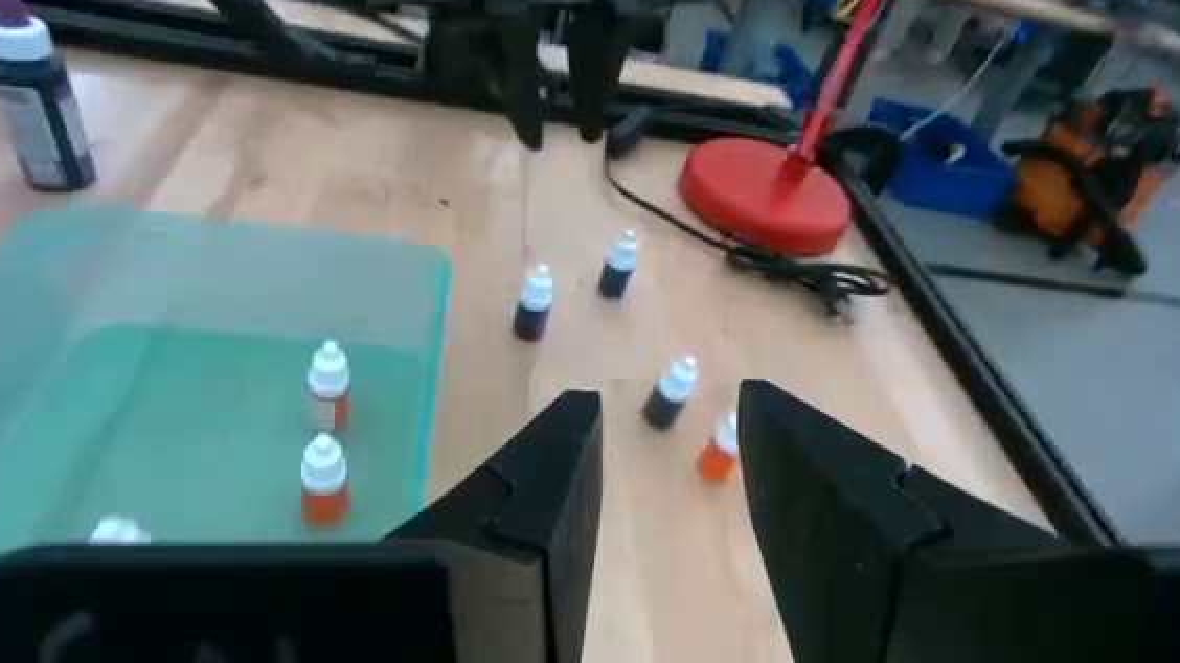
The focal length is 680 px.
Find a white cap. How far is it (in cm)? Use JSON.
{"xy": [321, 463], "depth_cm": 26.5}
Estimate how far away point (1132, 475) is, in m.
1.65
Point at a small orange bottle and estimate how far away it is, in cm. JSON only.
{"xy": [716, 463], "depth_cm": 34.7}
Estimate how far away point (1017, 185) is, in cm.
247.7
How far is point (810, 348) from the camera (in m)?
0.45
